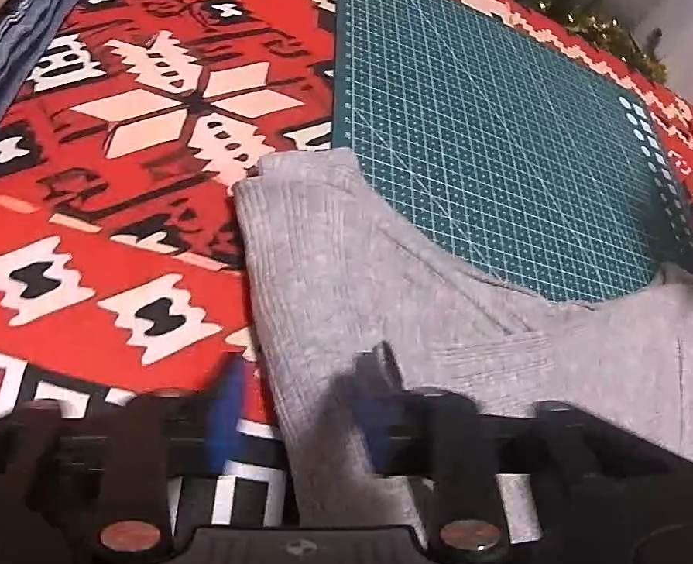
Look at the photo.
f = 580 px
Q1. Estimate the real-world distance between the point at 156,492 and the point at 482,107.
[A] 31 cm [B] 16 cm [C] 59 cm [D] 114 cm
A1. A

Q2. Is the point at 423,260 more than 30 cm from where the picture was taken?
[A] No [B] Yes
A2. A

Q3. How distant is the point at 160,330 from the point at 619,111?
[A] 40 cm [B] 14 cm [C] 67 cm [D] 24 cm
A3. A

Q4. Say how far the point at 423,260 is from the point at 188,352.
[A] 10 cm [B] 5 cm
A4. A

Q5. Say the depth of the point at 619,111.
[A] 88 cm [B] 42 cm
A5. B

